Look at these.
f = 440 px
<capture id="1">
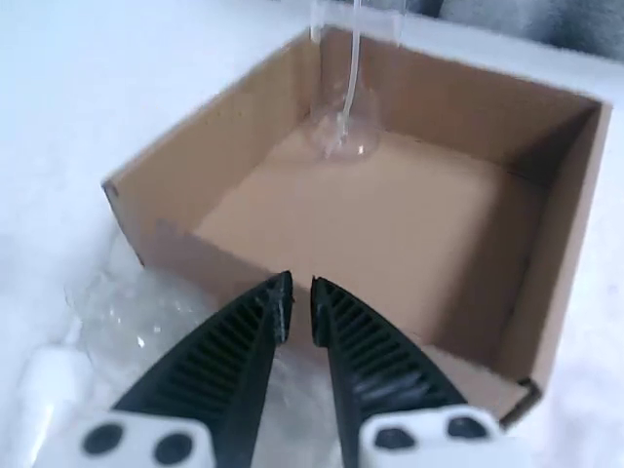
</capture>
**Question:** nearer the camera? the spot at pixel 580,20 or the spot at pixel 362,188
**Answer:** the spot at pixel 362,188

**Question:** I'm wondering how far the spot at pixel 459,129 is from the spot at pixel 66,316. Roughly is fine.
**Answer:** approximately 10in

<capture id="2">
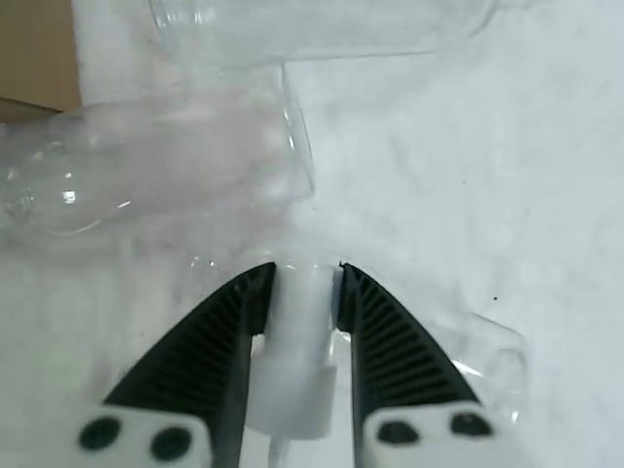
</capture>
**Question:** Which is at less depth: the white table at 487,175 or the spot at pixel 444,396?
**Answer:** the spot at pixel 444,396

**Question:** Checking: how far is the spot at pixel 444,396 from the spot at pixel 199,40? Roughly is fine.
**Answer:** approximately 5in

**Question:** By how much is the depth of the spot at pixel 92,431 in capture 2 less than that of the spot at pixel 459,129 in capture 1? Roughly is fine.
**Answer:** 9in

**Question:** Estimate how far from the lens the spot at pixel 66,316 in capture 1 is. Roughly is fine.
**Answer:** approximately 8in

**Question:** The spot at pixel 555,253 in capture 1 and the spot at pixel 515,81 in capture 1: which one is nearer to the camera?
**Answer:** the spot at pixel 555,253 in capture 1

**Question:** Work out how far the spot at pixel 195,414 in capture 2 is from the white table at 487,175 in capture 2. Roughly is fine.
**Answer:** approximately 5in

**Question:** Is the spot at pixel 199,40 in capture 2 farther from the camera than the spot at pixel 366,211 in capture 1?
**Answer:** no

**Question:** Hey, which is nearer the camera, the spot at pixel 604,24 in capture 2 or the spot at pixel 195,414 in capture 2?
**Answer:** the spot at pixel 195,414 in capture 2

